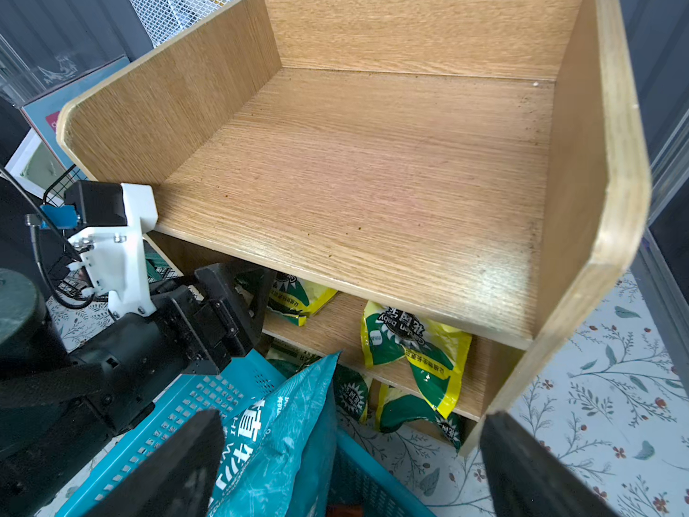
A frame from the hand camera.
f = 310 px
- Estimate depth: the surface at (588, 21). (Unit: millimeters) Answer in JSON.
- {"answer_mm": 185}
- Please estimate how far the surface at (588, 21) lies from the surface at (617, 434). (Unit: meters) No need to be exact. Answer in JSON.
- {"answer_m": 0.44}
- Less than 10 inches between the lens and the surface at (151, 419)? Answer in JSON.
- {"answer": false}
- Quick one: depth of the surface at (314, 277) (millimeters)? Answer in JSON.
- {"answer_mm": 201}
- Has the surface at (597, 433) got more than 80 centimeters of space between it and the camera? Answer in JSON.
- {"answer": false}
